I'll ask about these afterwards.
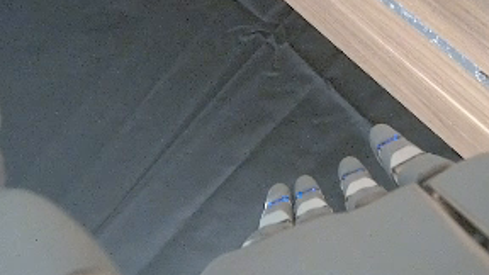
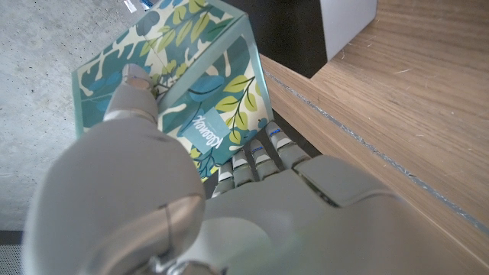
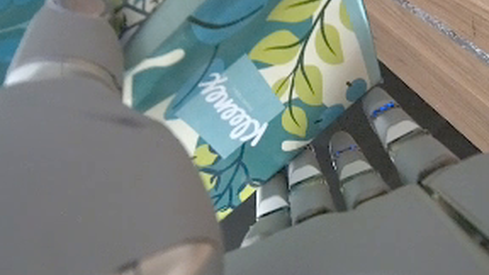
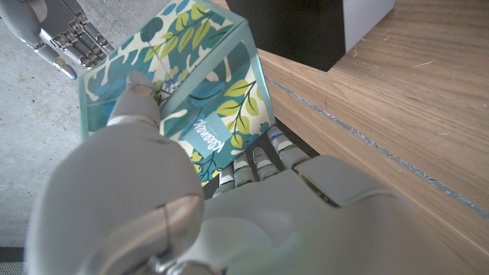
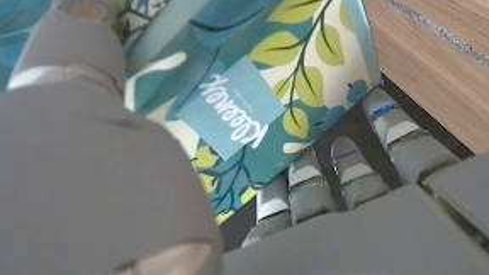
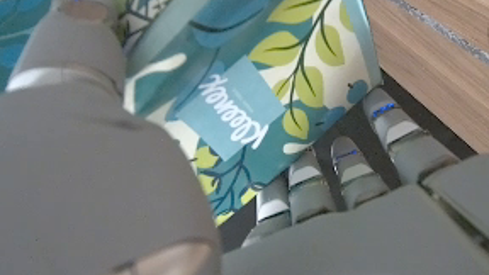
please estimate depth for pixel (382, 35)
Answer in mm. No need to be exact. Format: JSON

{"result_mm": 583}

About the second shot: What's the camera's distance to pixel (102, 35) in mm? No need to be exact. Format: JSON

{"result_mm": 762}

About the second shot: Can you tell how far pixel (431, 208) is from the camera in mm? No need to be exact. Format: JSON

{"result_mm": 289}

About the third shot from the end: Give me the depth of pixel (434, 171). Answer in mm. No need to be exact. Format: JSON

{"result_mm": 243}

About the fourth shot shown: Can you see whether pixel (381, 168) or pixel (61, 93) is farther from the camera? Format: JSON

{"result": "pixel (61, 93)"}

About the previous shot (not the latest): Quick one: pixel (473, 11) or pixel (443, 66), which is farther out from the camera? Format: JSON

{"result": "pixel (443, 66)"}

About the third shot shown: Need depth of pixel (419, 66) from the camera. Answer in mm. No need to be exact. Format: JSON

{"result_mm": 564}

